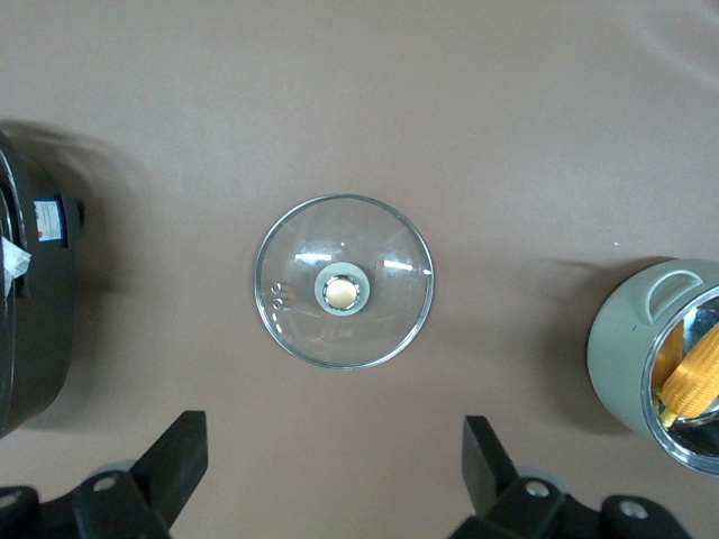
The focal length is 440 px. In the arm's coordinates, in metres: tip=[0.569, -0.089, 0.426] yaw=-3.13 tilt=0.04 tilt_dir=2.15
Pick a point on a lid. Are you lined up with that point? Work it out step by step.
Lid: pixel (345, 274)
Going straight down, the gripper lands at: (348, 289)
Error right in the image ~ -0.004 m
Error up in the image ~ 0.017 m
Image right, in the arm's axes = (cos(yaw), sin(yaw)) = (cos(-3.13), sin(-3.13)) = (-1.000, -0.012)
Image up, in the arm's axes = (-sin(yaw), cos(yaw)) = (0.012, -1.000)
Move = error right * image right + error up * image up = -0.004 * (-1.000, -0.012) + 0.017 * (0.012, -1.000) = (0.004, -0.017) m
Goal = tip + move = (0.569, -0.089) + (0.004, -0.017) = (0.573, -0.106) m
Length of the move = sqrt(0.004**2 + (-0.017)**2) = 0.017 m
Lined up (within 0.02 m)? 0.017 < 0.02, so yes
